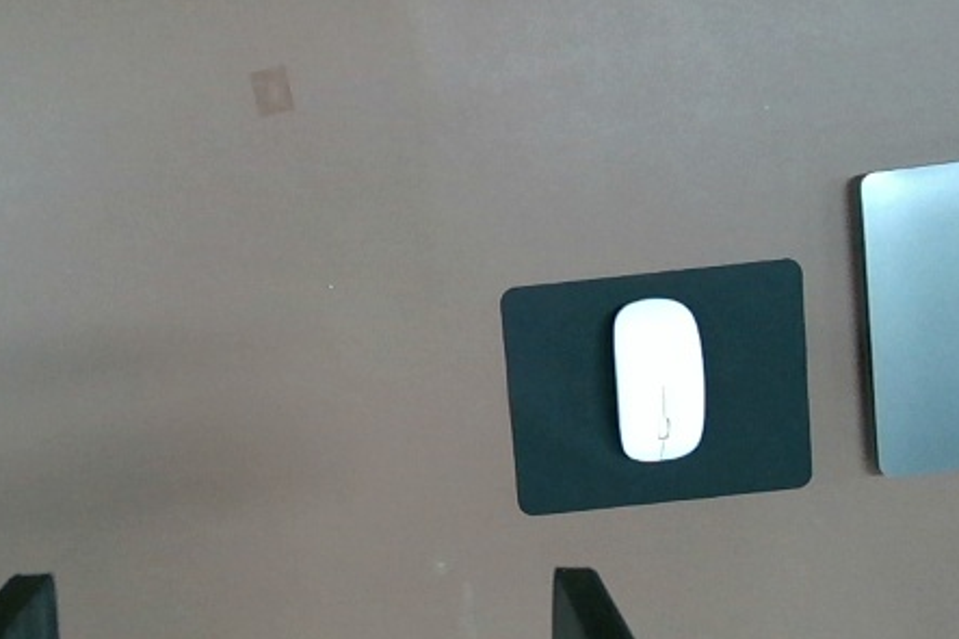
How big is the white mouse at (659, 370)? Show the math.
Real span ≈ 11.3 cm
Edges: (654, 298), (666, 460)
Apparent span = sqrt((666 - 654)^2 + (460 - 298)^2) = 162 px
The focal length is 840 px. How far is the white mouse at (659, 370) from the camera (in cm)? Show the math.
Depth = focal length * real span / apparent span = 840 * 11.3 / 162 = 58.6 cm
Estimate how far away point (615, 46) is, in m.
0.55
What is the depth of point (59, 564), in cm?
59.5
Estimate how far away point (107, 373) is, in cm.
57.9
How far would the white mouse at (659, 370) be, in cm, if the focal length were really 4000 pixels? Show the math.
Depth = focal length * real span / apparent span = 4000 * 11.3 / 162 = 279.0 cm
